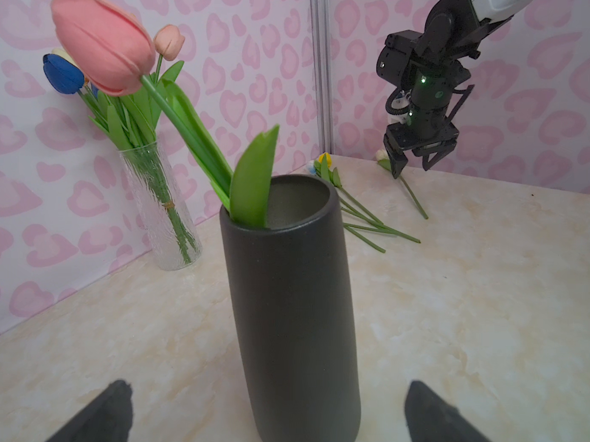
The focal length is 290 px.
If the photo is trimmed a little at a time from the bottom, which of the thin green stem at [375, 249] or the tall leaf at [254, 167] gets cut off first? The thin green stem
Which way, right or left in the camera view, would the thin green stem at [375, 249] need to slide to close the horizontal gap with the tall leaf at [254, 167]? Left
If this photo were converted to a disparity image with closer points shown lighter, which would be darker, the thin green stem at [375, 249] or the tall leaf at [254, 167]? The thin green stem
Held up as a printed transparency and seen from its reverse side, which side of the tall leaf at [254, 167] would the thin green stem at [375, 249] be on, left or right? Left
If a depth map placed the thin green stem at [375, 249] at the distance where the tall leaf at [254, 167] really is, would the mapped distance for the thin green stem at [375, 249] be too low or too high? Too low
